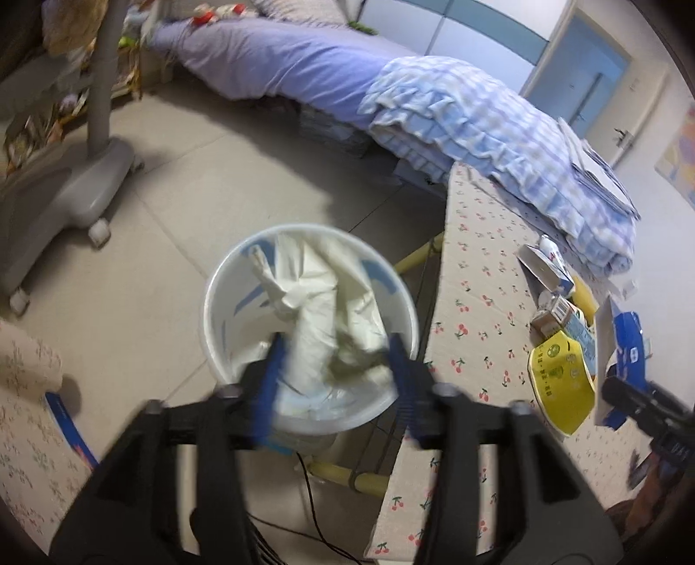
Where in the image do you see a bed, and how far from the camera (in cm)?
[304,65], 56.1 cm

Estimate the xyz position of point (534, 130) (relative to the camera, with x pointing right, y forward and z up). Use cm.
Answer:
(40.0, 36.9, 28.9)

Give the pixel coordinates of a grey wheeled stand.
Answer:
(65, 191)

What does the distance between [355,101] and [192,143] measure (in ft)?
1.896

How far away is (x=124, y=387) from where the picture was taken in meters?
0.345

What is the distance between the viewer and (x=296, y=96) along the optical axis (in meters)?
0.642

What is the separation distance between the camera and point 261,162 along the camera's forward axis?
0.766 meters

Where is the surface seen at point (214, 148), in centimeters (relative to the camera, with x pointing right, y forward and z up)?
(-40.7, 75.2, 41.4)

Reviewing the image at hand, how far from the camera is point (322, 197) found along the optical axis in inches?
29.33

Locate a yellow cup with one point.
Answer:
[560, 383]

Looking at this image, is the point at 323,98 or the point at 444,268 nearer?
the point at 444,268

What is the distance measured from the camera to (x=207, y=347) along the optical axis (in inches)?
6.50

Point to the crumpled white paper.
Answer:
(322, 296)

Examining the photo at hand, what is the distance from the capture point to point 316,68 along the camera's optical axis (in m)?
0.553

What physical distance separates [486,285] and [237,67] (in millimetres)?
954

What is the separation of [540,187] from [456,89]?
24.6 cm

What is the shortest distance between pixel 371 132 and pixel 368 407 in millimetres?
552

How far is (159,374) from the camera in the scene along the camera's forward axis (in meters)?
0.386

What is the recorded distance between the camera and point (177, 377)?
0.395 meters

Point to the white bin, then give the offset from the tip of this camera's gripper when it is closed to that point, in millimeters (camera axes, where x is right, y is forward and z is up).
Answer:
(217, 304), offset (-97, 72, 9)

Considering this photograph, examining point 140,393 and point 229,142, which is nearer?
point 140,393

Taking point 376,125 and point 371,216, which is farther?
point 371,216
